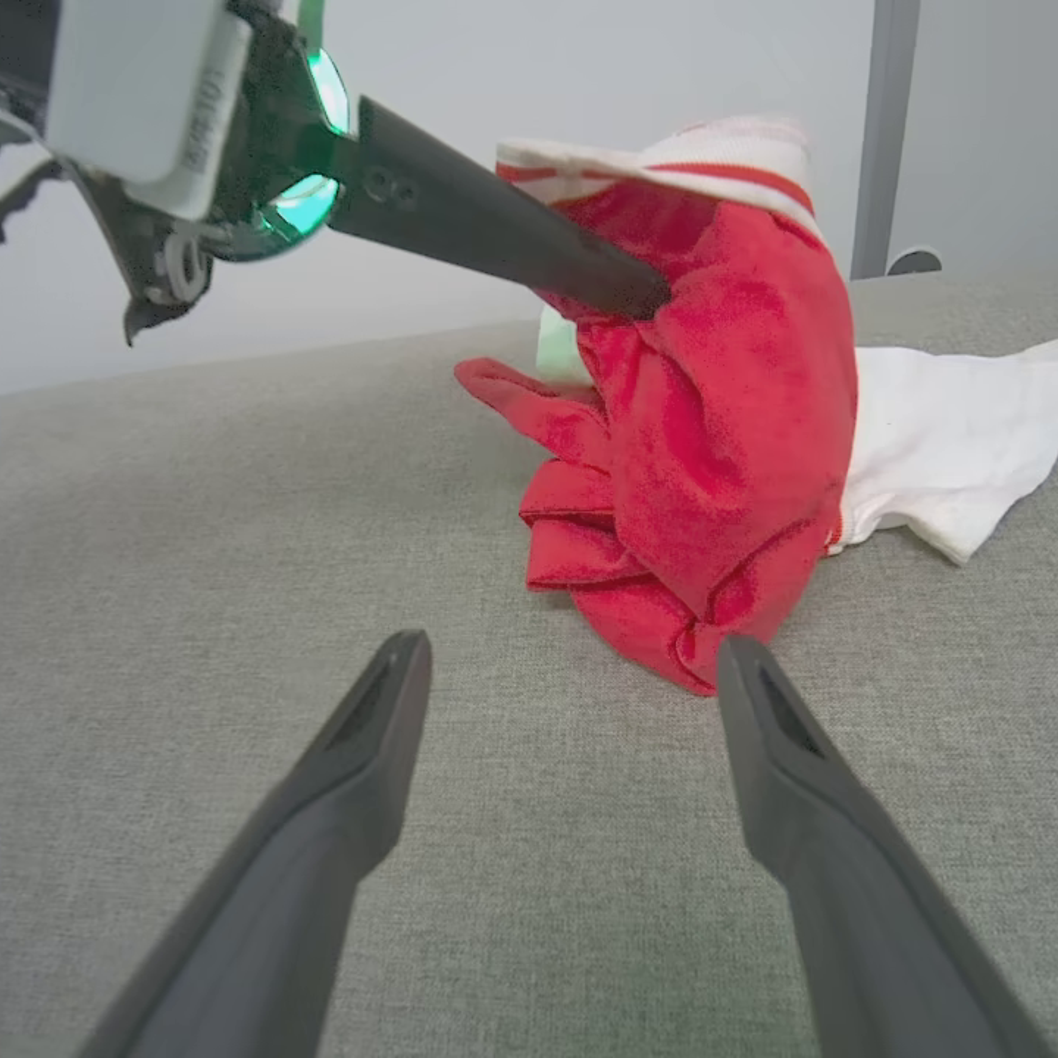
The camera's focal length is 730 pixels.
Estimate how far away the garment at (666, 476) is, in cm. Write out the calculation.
Actual size ≈ 14.6 cm
Edges: (633, 155), (689, 688)
Apparent size = √((689 - 633)² + (688 - 155)²) = 536 px
Distance = focal length · actual size / apparent size = 730 · 14.6 / 536 = 19.9 cm
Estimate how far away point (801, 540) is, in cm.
19.1
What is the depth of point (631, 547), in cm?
20.6
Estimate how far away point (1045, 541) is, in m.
0.240
